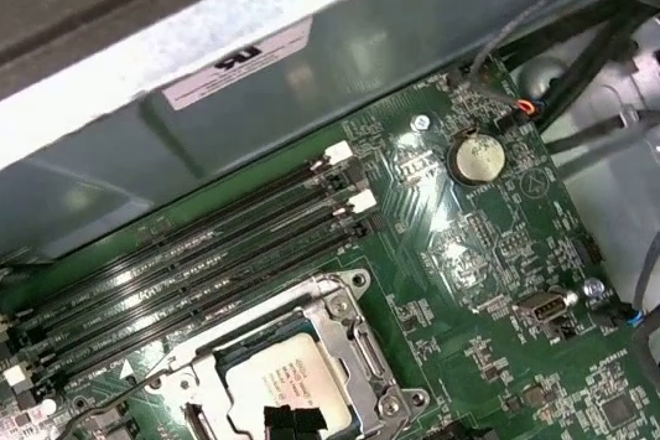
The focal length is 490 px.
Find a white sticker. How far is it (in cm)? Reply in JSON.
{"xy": [232, 71], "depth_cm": 9.5}
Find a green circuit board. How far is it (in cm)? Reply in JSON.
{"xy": [455, 253], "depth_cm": 20.4}
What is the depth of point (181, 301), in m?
0.201
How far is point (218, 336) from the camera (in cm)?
20.1
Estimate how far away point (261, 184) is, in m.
0.201
